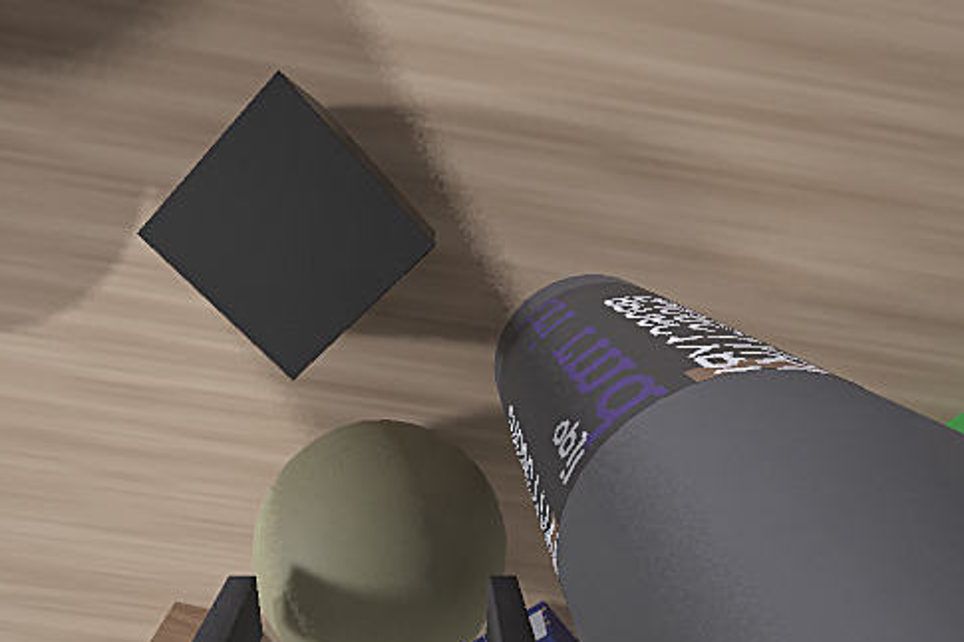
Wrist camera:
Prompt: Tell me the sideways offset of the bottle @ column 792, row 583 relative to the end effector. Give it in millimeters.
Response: right 44 millimeters

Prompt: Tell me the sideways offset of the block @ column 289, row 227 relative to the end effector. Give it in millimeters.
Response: left 17 millimeters

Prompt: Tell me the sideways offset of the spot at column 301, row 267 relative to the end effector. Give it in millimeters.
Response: left 15 millimeters

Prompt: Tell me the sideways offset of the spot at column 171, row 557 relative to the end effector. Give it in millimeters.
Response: left 77 millimeters

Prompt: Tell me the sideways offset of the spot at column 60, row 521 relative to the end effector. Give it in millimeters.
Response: left 113 millimeters

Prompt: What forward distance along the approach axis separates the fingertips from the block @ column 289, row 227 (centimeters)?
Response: 2.2 centimeters

